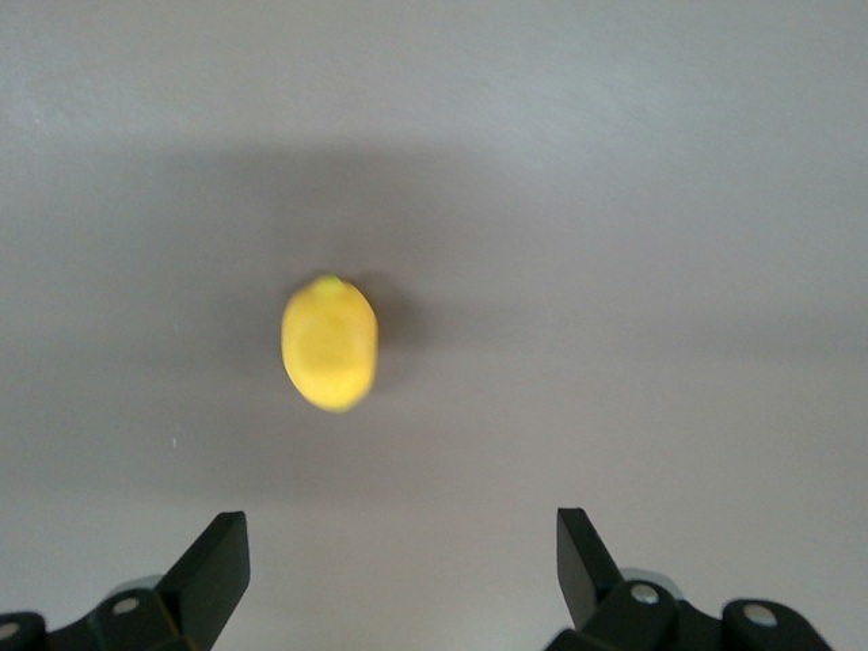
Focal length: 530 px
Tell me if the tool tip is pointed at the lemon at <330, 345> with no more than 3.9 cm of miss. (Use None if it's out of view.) No
